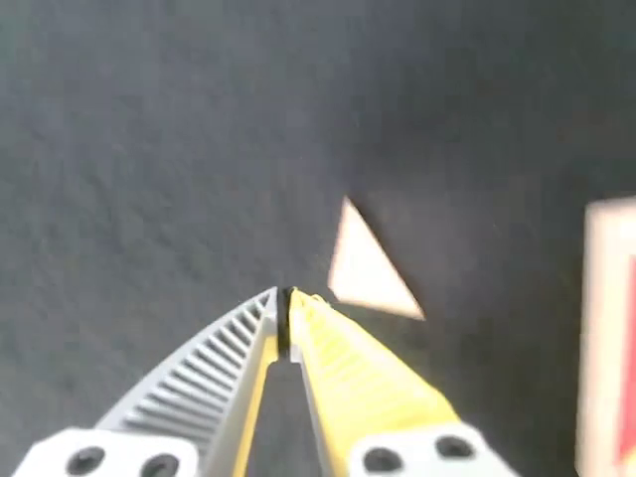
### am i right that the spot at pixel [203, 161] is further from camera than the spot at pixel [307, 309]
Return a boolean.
True

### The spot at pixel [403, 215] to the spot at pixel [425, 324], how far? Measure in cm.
4.4

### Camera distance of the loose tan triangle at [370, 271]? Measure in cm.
17.0

